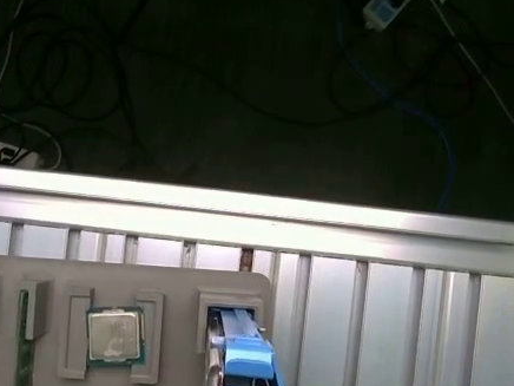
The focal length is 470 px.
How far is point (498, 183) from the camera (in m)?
1.133
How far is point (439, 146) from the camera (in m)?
1.131
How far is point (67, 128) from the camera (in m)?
1.122
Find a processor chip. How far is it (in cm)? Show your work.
Position in the image: (114, 338)
Edge pixels: (115, 307), (115, 364)
Apparent size = 364 − 307 = 57 px
Actual size ≈ 3.6 cm
Depth = focal length × actual size ÷ apparent size = 470 × 3.6 ÷ 57 = 29.7 cm
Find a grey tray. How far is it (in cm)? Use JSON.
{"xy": [177, 359], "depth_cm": 31.0}
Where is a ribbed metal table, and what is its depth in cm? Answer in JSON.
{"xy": [482, 338], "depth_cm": 32.0}
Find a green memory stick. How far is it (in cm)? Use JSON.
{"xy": [19, 371], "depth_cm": 28.7}
